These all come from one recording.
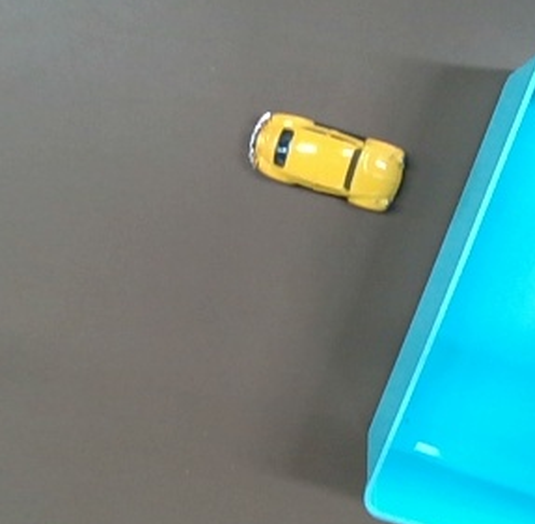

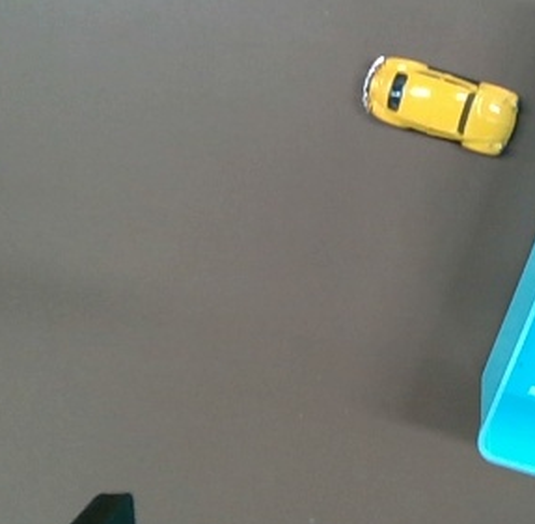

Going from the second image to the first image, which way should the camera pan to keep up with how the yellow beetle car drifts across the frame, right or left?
Left
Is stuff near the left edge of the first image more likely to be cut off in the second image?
No
